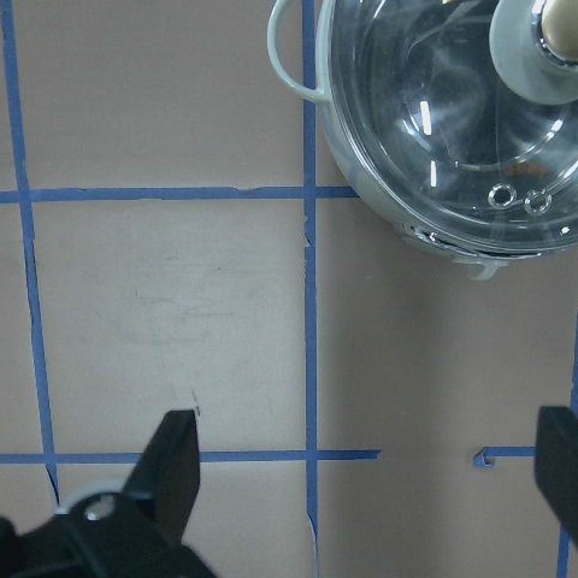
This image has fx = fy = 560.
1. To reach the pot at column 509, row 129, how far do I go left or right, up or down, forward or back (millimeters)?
115 right; 99 up; 275 forward
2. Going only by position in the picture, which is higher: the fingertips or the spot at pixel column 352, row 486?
the fingertips
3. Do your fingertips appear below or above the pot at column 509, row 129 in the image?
below
